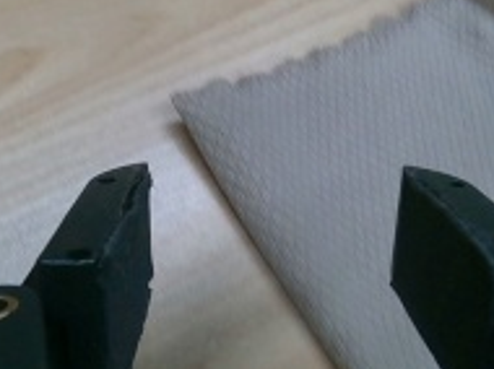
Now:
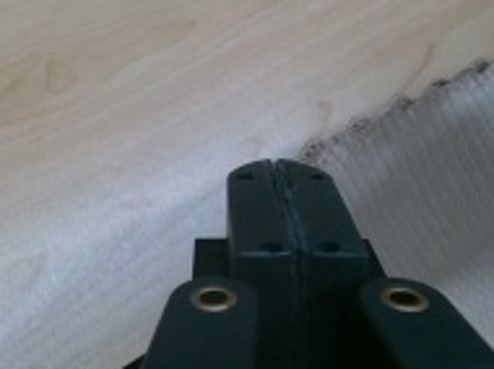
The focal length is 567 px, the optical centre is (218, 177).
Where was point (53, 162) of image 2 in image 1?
out of view
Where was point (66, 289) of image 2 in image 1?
[59, 83]
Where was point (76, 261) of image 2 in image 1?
[73, 58]
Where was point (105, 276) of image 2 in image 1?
[102, 76]
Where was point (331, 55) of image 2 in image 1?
out of view
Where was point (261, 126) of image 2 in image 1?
out of view
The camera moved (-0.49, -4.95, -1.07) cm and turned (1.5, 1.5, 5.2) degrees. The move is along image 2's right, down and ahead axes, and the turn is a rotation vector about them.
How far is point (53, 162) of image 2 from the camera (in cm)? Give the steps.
In image 1: out of view, so can't triangulate
Depth by eye ≈ 18.2 cm
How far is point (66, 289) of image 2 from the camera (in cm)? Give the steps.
In image 1: (59, 83)
Lens distortion: small
Corrected for the turn = (59, 83) rotated by (-1.5, -1.5, -5.2) degrees = (36, 113)
Disparity in y = 113 − 289 = -176 px
Pixels from centre = 113 − 177 = -64 px
Depth = (focal length × move down − pixels from centre × move ahead) / disparity = (567 × (-4.95) − (-64) × (-1.07)) / (-176) = (-2806.65 − 68.48) / (-176) = -2875.13 / (-176) = 16.3 cm
